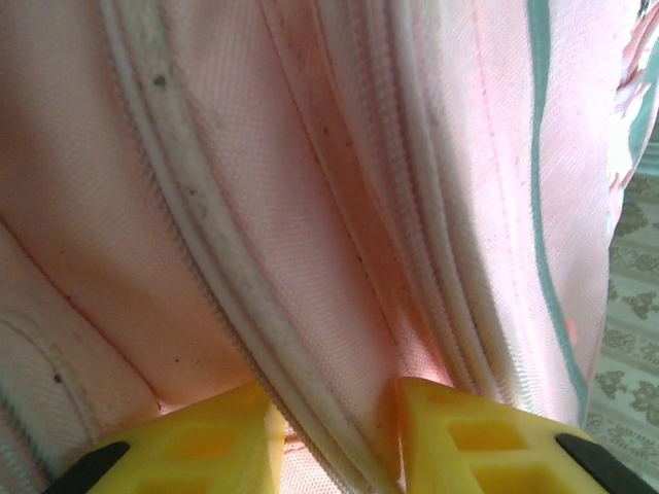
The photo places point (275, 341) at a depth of 0.068m.
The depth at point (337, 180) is 0.075m.
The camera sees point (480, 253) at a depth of 0.078m.
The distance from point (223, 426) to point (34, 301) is 0.038m.
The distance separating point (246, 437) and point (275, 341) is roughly 0.016m.
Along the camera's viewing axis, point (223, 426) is 0.070m out.
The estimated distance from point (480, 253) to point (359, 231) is 0.024m.
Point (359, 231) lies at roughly 0.079m from the camera.
